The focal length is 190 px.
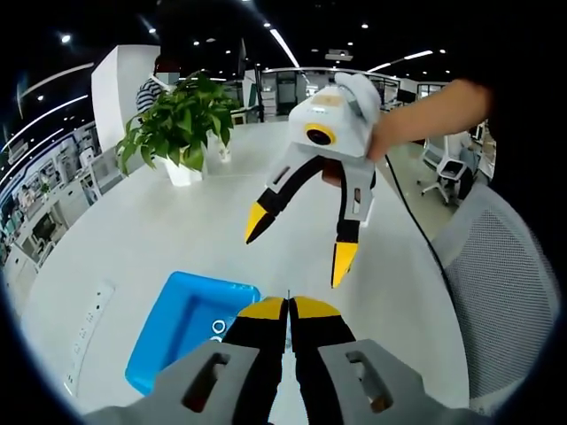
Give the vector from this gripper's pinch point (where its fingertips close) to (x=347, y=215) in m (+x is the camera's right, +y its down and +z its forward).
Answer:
(0.055, -0.056, 0.060)

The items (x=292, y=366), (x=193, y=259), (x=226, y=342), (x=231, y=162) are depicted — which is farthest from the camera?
(x=231, y=162)

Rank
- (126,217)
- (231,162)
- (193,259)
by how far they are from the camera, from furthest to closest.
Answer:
(231,162), (126,217), (193,259)

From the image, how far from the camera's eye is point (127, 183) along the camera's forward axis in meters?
0.638

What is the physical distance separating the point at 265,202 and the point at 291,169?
0.157ft

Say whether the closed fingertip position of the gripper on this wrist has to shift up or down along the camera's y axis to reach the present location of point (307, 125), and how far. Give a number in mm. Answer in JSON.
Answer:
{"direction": "up", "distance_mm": 133}

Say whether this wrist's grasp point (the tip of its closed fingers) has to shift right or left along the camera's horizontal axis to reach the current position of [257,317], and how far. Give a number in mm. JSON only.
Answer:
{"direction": "left", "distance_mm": 18}

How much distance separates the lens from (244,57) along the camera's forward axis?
1.213 m

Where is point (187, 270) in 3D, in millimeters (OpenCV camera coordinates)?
(-165, 95, 267)

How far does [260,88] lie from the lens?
4.961ft

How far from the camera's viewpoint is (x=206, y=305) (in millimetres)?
216

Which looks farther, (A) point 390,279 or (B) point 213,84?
(B) point 213,84

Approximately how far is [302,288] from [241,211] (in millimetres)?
227

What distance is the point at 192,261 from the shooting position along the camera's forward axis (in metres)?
0.284

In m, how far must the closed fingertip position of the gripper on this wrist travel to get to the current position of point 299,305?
0.021

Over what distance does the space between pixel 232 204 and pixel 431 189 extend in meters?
2.616

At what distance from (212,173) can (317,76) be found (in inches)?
233.91

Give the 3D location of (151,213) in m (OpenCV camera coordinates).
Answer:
(-0.370, 0.002, 0.411)

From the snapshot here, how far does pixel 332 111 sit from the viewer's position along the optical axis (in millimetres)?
130

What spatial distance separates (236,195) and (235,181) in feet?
0.287

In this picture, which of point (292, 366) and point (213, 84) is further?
point (213, 84)

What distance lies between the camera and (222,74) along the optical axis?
13.099 ft

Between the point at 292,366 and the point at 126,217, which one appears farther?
the point at 126,217

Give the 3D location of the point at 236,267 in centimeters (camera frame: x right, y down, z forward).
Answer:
(-8.0, 8.5, 27.5)

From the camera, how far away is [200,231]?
34.8 centimetres

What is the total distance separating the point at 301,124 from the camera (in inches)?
5.84

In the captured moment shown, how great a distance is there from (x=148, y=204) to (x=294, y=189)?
1.603 feet
